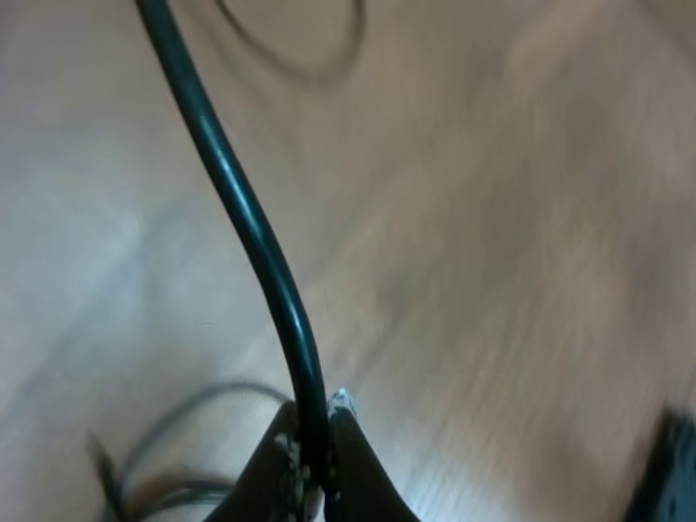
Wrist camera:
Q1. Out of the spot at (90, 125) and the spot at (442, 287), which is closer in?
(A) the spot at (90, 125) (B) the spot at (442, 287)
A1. (A)

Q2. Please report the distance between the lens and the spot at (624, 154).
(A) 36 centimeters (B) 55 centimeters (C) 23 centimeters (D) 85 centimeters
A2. (B)

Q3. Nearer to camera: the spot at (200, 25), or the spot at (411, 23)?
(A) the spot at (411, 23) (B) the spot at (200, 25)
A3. (B)

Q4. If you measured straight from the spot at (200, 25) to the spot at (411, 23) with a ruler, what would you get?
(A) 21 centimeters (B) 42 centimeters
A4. (A)

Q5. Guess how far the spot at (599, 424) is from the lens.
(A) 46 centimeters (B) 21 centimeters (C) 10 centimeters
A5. (A)

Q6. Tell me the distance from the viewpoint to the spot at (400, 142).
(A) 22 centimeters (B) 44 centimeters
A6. (B)

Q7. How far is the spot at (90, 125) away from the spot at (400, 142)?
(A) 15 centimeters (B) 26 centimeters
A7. (B)

